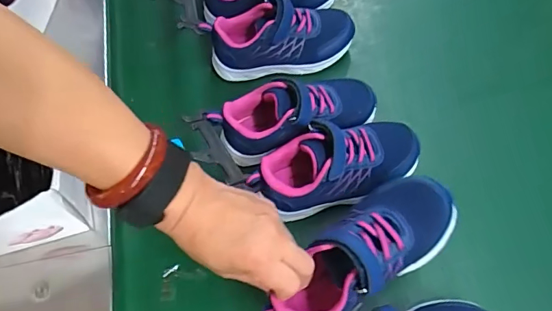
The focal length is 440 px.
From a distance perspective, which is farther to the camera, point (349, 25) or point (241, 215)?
point (349, 25)

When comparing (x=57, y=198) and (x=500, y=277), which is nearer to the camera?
(x=57, y=198)

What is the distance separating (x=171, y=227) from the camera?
320 mm

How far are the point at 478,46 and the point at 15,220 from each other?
0.542 meters

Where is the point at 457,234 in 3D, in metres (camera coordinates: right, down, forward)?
(0.206, 0.089, 0.496)

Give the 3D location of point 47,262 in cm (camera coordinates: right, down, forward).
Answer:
(-23.3, 10.9, 44.7)

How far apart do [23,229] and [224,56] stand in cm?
27.7

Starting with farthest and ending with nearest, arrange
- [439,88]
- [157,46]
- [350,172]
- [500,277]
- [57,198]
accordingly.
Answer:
[157,46], [439,88], [500,277], [350,172], [57,198]

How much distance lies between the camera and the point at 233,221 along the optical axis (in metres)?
0.320

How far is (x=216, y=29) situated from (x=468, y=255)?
1.251ft

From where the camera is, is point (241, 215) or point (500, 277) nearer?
point (241, 215)

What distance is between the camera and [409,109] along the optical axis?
0.518 metres

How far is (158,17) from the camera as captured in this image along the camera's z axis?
1.933 ft

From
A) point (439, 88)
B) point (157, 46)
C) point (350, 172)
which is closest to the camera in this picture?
point (350, 172)

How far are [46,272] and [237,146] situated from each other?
0.238 metres

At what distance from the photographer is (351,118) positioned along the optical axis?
18.02 inches

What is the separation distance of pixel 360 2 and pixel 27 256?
19.58 inches

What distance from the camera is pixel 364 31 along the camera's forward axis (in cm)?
56.9

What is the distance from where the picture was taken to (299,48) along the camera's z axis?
51.1 centimetres

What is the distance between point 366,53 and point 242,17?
160 mm

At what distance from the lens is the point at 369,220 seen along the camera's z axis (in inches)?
14.21

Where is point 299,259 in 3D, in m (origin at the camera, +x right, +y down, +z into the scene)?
(0.018, 0.079, 0.333)

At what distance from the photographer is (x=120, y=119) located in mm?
287
